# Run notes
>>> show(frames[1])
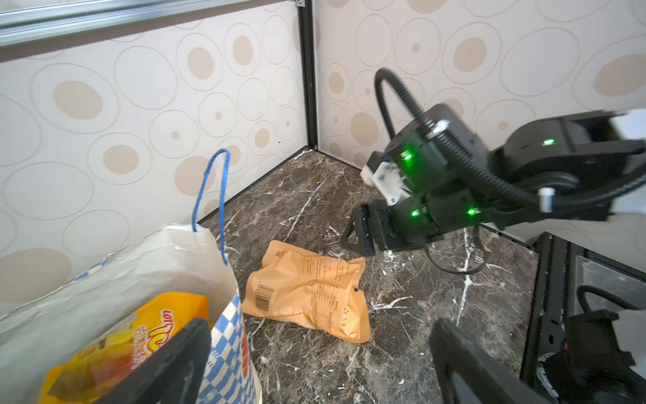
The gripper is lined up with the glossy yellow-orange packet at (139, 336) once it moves 19.7 cm to the left and 14.7 cm down.
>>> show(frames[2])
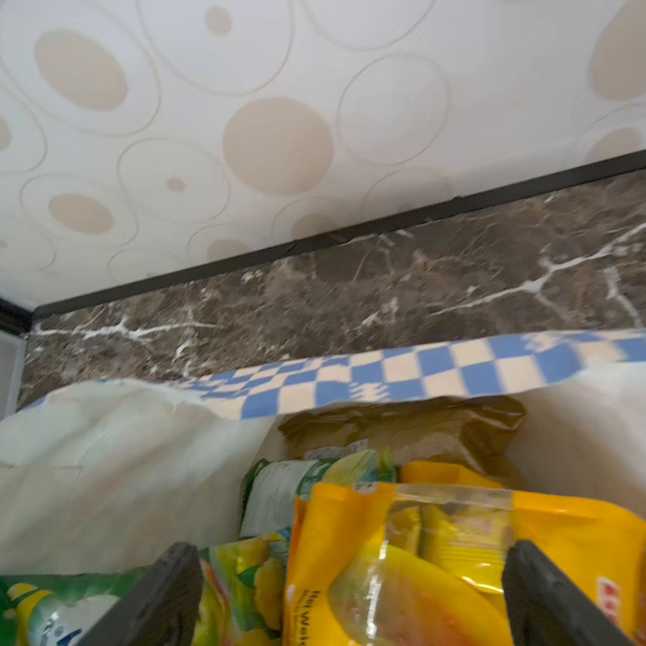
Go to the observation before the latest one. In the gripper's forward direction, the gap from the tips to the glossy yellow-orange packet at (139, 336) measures 10.1 cm.
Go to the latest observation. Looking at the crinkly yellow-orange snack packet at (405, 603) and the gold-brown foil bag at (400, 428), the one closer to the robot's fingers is the crinkly yellow-orange snack packet.
